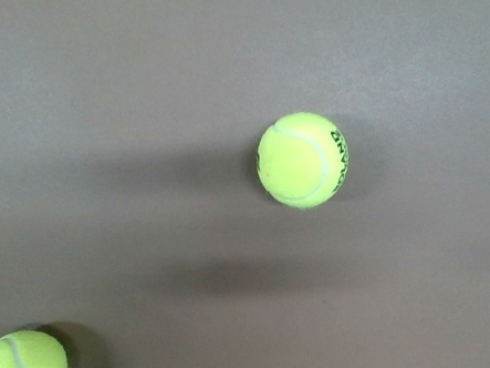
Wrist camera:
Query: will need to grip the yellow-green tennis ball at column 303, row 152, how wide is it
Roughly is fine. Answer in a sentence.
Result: Measured across, the yellow-green tennis ball at column 303, row 152 comes to 6 centimeters.
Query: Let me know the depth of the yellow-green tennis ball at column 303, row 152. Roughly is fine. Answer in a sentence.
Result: The distance from the camera to the yellow-green tennis ball at column 303, row 152 is 29 centimeters.
